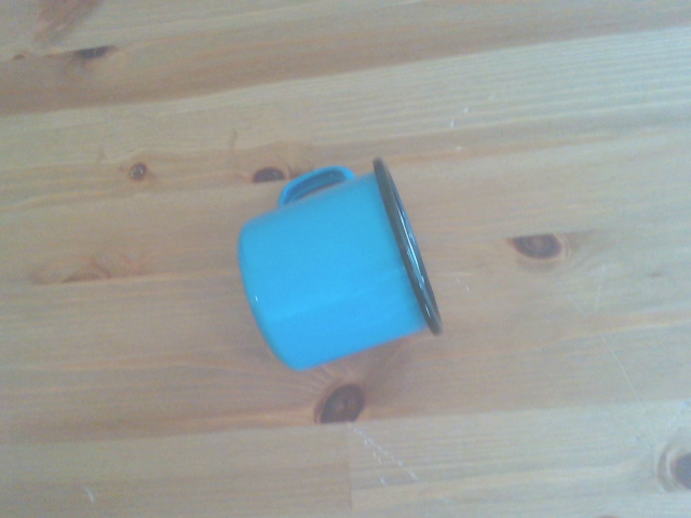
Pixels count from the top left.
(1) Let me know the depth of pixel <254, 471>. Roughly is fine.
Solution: About 37 centimeters from the camera.
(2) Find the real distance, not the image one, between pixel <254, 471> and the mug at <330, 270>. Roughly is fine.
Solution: Close to 15 centimeters.
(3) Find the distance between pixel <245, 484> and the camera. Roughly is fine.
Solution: Around 37 centimeters.
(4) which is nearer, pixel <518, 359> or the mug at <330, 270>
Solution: It's the mug at <330, 270>.
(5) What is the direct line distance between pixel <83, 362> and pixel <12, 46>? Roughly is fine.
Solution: ~20 centimeters
